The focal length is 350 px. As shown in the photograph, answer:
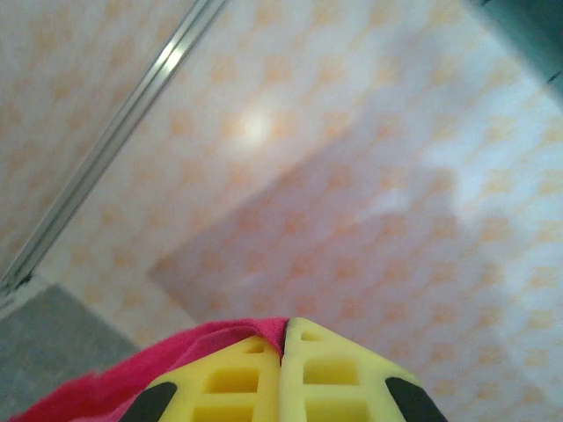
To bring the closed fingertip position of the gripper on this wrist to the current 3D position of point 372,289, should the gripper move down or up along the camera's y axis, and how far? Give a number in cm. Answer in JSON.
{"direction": "down", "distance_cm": 12.4}

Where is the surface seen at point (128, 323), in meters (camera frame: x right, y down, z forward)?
(-0.333, 0.250, 0.773)

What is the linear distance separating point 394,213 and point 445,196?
0.316 ft

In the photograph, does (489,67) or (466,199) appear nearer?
(489,67)

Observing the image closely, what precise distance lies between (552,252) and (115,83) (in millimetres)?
828

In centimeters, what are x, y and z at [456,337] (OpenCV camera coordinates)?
(37.6, 26.3, 72.1)

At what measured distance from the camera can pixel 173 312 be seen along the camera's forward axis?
75.7cm

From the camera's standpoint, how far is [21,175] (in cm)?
49.3

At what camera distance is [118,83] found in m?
0.532

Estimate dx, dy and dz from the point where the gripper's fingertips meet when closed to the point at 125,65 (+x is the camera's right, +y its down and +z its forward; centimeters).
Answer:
(-22.7, -25.3, 41.7)

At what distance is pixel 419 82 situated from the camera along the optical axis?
1.924 ft

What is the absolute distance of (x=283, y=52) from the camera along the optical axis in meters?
0.589

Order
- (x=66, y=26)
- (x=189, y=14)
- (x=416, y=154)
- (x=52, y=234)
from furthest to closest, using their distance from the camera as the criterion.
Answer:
(x=52, y=234), (x=416, y=154), (x=189, y=14), (x=66, y=26)

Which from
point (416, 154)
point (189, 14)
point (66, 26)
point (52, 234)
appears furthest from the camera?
point (52, 234)

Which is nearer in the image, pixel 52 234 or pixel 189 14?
pixel 189 14

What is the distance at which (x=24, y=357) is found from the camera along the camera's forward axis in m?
0.605

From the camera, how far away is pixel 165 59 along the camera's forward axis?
0.584m

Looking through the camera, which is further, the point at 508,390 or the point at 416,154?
the point at 508,390

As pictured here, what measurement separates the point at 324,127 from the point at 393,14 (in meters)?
0.211

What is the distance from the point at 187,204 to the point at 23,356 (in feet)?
1.283

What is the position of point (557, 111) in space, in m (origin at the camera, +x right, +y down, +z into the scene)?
(0.475, -0.171, 0.582)

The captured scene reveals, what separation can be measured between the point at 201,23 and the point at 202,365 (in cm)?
61.9

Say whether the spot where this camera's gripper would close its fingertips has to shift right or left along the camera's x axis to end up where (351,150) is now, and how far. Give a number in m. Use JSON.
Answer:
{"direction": "right", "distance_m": 0.134}

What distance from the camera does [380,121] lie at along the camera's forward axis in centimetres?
61.0

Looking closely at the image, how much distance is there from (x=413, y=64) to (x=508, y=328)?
562mm

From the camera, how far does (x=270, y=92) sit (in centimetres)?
61.1

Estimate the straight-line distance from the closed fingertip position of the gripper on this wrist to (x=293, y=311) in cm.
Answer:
66.6
